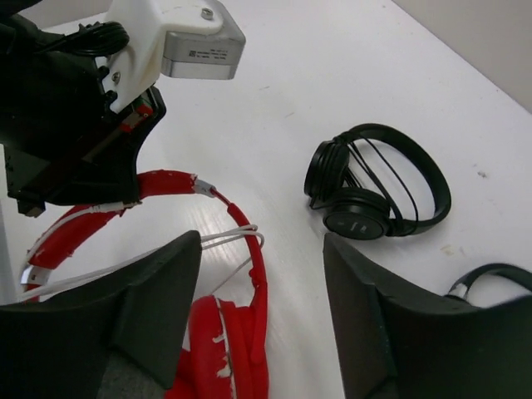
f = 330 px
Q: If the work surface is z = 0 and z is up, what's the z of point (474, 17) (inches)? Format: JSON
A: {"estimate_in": 2.3}
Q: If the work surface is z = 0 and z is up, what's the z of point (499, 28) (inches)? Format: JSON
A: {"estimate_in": 2.6}
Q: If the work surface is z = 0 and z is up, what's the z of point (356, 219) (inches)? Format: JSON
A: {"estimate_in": 1.7}
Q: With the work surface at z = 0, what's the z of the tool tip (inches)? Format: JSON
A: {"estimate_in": 8.2}
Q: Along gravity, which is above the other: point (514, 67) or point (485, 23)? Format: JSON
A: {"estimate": "point (485, 23)"}
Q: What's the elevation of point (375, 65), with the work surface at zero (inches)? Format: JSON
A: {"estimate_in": 0.0}
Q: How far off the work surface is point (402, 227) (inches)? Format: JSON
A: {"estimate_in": 1.6}
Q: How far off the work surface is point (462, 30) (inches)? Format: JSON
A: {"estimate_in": 1.3}
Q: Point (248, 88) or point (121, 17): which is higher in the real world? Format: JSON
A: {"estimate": "point (121, 17)"}
